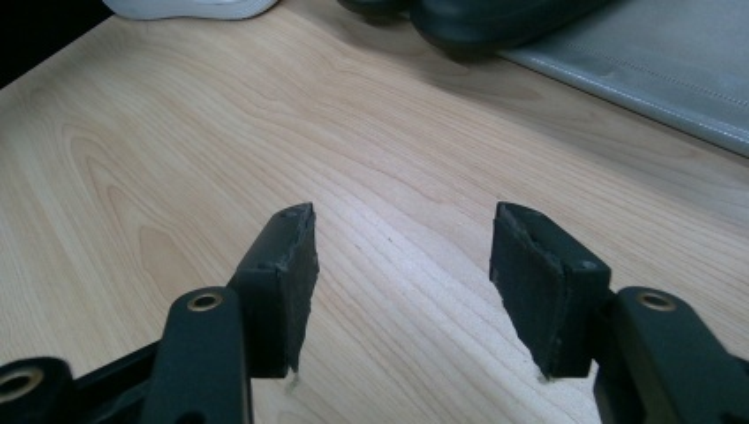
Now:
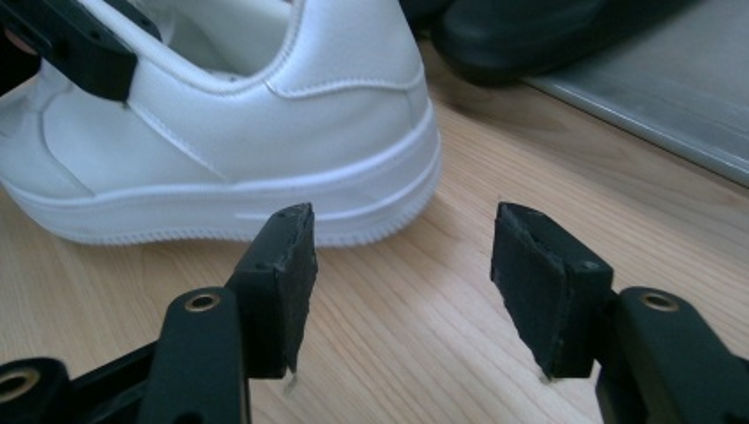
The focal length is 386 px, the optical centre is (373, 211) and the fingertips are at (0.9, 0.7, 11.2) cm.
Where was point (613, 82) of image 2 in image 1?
[586, 51]
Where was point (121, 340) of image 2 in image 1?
[123, 313]
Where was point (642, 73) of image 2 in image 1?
[612, 42]
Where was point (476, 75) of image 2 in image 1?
[454, 50]
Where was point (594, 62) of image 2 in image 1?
[566, 34]
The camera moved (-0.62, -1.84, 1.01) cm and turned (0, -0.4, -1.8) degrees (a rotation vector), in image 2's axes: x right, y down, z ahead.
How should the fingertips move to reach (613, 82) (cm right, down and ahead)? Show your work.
Match in image 1: (586, 51)
Lens distortion: small
With the camera's turn undone = (586, 51) rotated by (0, 0.4, 1.8) degrees = (594, 57)
Parallax in y = 57 - 82 = -25 px
Pixels from centre = 57 - 211 = -154 px
Depth = (focal length * move down - pixels from centre * move ahead) / parallax = (386 * (-1.84) - (-154) * 1.01) / (-25) = (-710.24 - (-155.54)) / (-25) = -554.7 / (-25) = 22.2 cm
Right of the camera ≈ 14.0 cm
Down from the camera ≈ -7.5 cm
From the fingertips = (right, down, depth) - fingertips = (14.0, -7.5, 22.2) - (0.9, 0.7, 11.2) = (13.1, -8.2, 11.0) cm
Between the fingers? no
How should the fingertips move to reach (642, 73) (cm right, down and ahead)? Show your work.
Match in image 1: (612, 42)
Lens distortion: small
With the camera's turn undone = (612, 42) rotated by (0, 0.4, 1.8) degrees = (621, 49)
Parallax in y = 49 - 73 = -24 px
Pixels from centre = 49 - 211 = -162 px
Depth = (focal length * move down - pixels from centre * move ahead) / parallax = (386 * (-1.84) - (-162) * 1.01) / (-24) = (-710.24 - (-163.62)) / (-24) = -546.62 / (-24) = 22.8 cm
Right of the camera ≈ 16.1 cm
Down from the camera ≈ -8.3 cm
From the fingertips = (right, down, depth) - fingertips = (16.1, -8.3, 22.8) - (0.9, 0.7, 11.2) = (15.2, -9.0, 11.6) cm
Between the fingers? no
